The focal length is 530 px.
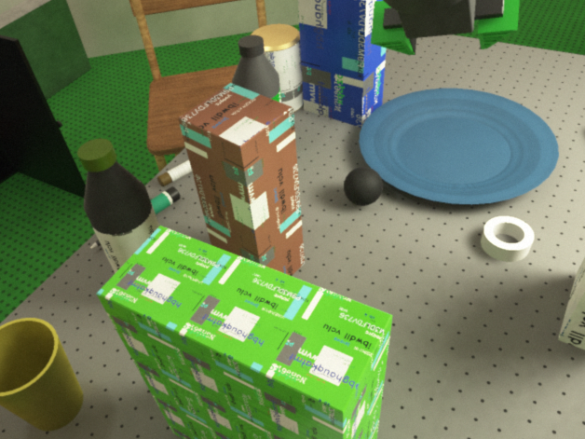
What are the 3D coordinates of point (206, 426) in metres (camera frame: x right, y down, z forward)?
(-0.064, 0.155, 0.386)

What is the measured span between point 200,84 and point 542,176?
4.405 ft

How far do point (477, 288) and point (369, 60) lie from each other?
0.326m

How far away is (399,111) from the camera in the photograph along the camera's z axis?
75.6 cm

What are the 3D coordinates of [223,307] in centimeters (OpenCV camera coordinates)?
(-4.0, 5.0, 29.8)

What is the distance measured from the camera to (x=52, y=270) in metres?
1.835

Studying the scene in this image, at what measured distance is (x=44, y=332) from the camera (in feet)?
1.470

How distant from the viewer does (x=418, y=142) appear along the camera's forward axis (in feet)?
2.357

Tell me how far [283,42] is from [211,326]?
0.525 meters

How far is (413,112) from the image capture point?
757 mm

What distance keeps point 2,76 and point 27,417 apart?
5.562 feet

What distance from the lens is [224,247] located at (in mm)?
541

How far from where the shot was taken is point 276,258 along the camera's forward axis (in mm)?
530

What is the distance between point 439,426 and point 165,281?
279 mm

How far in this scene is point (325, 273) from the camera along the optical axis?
1.885ft

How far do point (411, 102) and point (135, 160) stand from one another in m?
1.715

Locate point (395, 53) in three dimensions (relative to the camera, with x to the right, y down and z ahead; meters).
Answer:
(0.170, -0.275, 0.895)

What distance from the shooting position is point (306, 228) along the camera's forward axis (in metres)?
0.624
